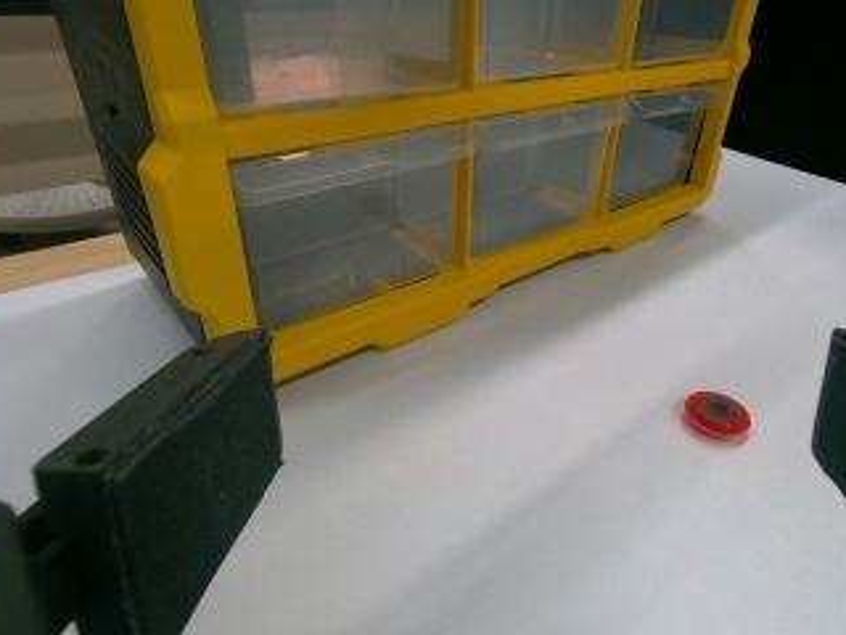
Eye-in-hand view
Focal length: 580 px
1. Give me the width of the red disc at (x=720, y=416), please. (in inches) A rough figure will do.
Probably around 1 inch.
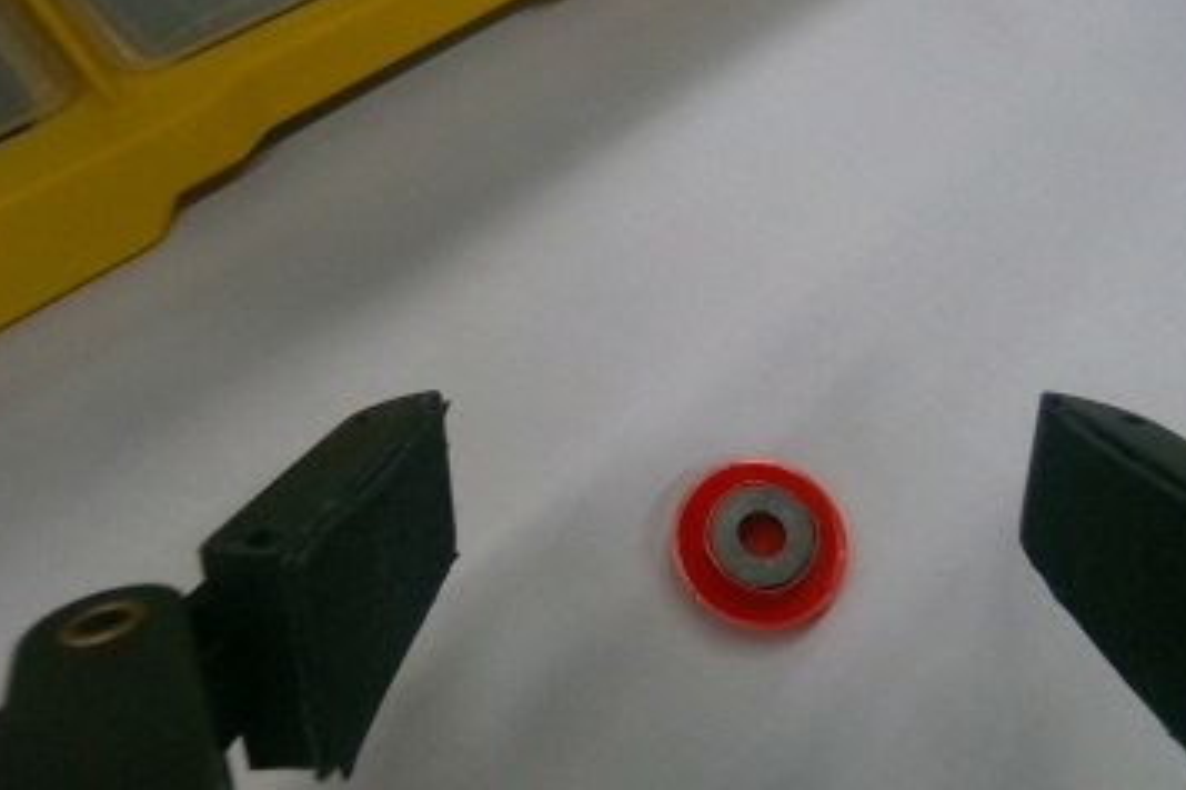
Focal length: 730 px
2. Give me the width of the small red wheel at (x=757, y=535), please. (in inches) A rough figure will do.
Probably around 1 inch.
